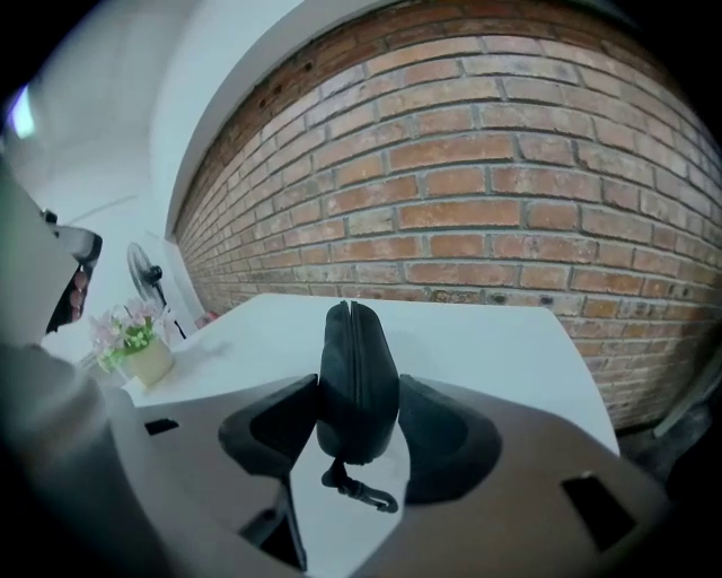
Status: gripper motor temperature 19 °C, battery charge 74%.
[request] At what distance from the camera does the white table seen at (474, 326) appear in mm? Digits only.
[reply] 231
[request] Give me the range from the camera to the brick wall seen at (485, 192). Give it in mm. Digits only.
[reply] 234
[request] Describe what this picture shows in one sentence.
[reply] A gripper holds a dark zipped pouch with a small clip over a white table, with a brick wall behind and a potted plant with pink flowers to the left.
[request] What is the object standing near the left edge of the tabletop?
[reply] It is a small potted plant with flowers.
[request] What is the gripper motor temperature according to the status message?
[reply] The gripper motor temperature is 19 °C.
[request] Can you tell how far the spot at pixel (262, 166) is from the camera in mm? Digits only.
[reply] 431
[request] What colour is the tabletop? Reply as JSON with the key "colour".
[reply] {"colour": "white"}
